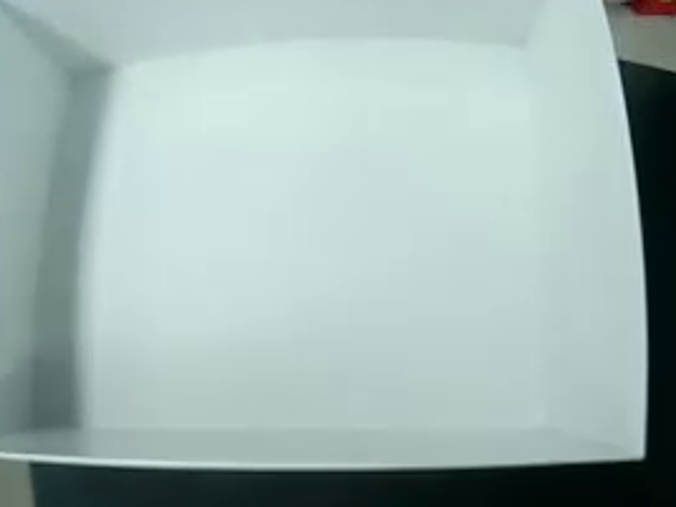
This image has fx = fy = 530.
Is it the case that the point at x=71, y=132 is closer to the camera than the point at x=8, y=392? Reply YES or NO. NO.
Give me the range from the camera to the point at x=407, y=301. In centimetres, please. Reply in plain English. 34.3 cm, roughly.
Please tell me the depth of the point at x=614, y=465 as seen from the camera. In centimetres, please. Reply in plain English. The point at x=614, y=465 sits about 30.7 cm away.
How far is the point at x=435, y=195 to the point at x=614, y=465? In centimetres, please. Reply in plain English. 22.4 cm
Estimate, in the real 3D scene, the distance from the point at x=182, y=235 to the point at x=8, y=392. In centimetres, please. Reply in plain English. Roughly 16.9 cm.
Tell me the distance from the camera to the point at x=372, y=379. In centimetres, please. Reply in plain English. That's 33.3 cm.
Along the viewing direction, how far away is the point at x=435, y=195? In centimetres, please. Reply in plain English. Roughly 35.9 cm.
